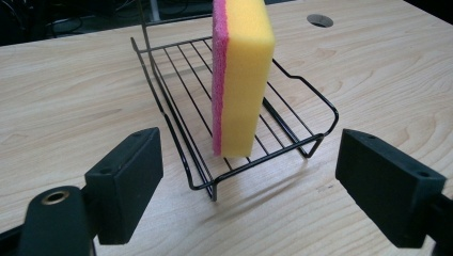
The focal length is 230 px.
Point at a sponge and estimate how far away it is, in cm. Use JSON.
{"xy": [243, 34], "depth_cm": 11.1}
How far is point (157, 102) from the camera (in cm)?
26.9
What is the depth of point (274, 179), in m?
0.224
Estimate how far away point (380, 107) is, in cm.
29.7
